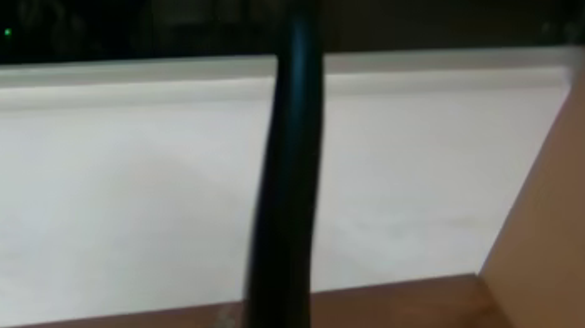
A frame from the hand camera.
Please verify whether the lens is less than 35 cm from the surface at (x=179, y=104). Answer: no
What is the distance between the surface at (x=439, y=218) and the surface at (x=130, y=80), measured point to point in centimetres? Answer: 49.6 cm
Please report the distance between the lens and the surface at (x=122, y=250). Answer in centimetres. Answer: 68.1 cm
